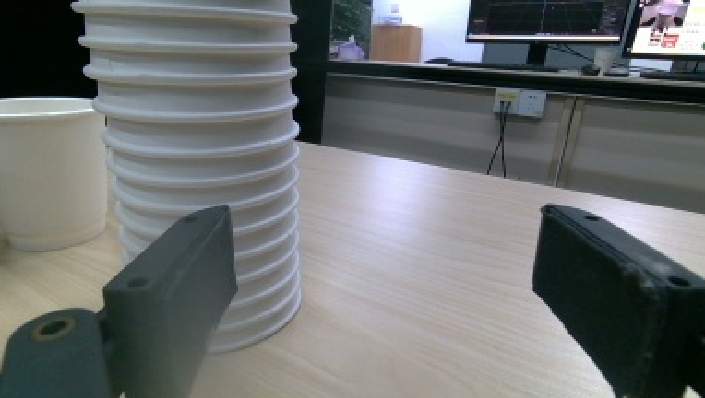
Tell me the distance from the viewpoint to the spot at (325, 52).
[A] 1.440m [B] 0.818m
[A]
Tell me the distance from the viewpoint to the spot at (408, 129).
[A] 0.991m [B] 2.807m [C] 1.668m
[C]
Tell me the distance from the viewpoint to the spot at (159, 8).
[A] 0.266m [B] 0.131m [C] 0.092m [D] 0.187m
[B]
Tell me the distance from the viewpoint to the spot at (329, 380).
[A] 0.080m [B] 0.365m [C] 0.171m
[C]
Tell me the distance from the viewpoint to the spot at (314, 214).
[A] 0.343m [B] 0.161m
[A]
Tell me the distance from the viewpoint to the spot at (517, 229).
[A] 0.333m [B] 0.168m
[A]
